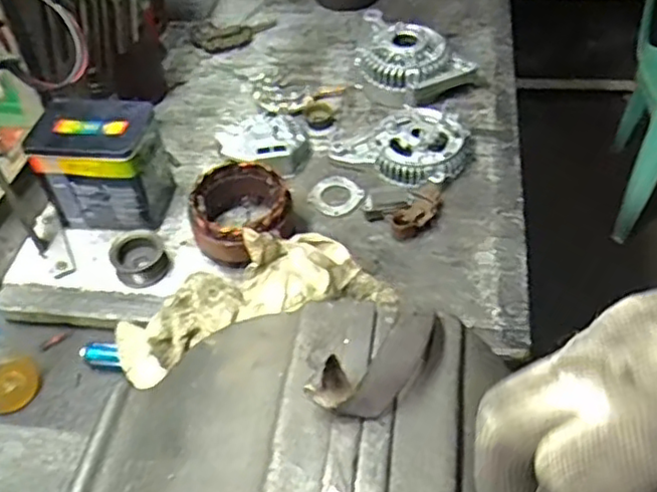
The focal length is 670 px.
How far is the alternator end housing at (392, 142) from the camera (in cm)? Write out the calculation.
Opposite edges: (329, 157), (471, 138)
True span ≈ 18.1 cm
Apparent span = √((471 - 329)² + (157 - 138)²) = 143 px
Distance from the camera = focal length · true span / apparent span = 670 · 18.1 / 143 = 84.8 cm
